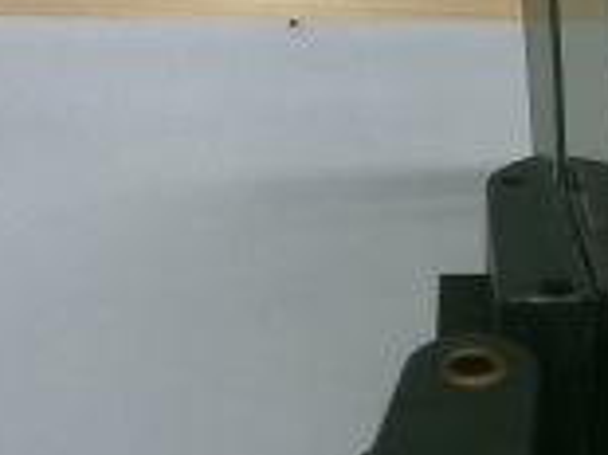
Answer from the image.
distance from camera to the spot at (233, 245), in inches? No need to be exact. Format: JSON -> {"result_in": 7}
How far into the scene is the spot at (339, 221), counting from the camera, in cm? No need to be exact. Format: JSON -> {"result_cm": 18}
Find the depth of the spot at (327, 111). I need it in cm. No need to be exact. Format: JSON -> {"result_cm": 19}
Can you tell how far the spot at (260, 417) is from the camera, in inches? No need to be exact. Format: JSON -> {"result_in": 6}
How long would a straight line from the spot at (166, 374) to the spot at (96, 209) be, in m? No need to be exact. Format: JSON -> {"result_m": 0.04}
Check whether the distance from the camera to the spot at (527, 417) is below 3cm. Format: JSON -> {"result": false}
